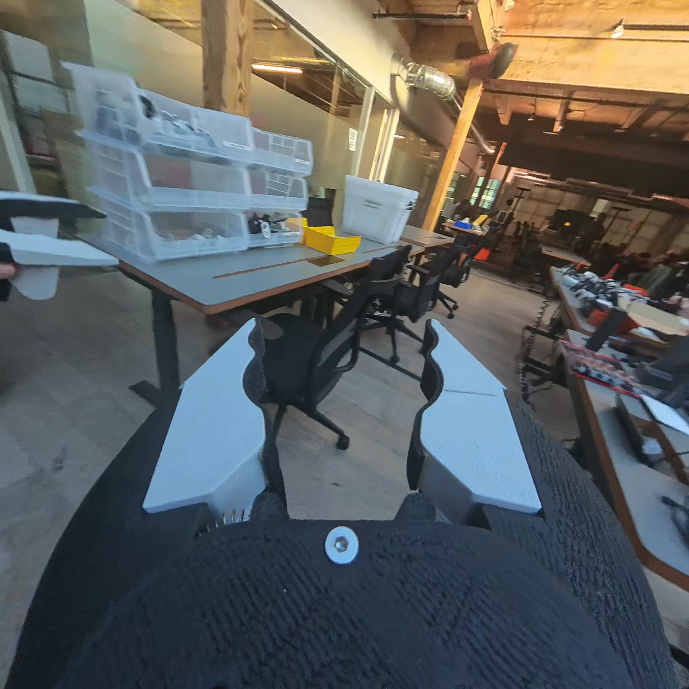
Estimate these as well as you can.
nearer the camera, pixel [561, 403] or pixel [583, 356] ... pixel [583, 356]
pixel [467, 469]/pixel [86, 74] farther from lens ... pixel [86, 74]
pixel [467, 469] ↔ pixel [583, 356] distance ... 1.32 m
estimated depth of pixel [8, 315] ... 1.79 m
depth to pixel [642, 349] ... 1.34 m
